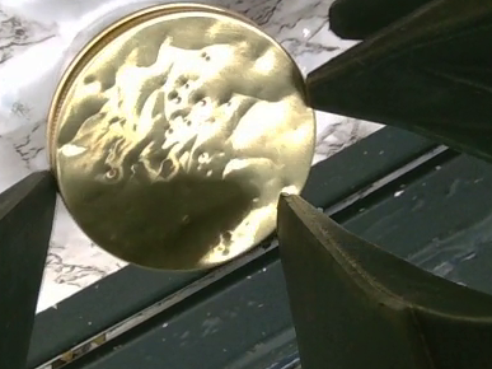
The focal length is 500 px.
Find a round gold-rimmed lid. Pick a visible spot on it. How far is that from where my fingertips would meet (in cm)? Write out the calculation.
Where the fingertips would meet: at (166, 207), depth ≈ 14.9 cm
Round gold-rimmed lid: at (182, 116), depth ≈ 14.1 cm
Forward = object depth - fingertip depth = 14.1 - 14.9 = -0.8 cm
Right of the fingertips ≈ 0.5 cm
Down from the fingertips ≈ -2.7 cm
Distance = √(forward² + right² + down²) = √((-0.8)² + 0.5² + (-2.7)²) = 2.9 cm
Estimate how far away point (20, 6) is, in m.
0.188
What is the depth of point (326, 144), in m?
0.238
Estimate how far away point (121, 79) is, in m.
0.134
